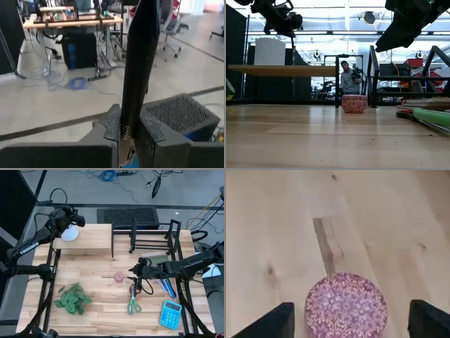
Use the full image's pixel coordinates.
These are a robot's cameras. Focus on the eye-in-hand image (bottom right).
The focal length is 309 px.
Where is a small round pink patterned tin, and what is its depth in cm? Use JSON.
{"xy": [345, 313], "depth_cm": 22.7}
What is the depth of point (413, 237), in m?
0.32
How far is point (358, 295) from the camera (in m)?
0.23
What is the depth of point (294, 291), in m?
0.28
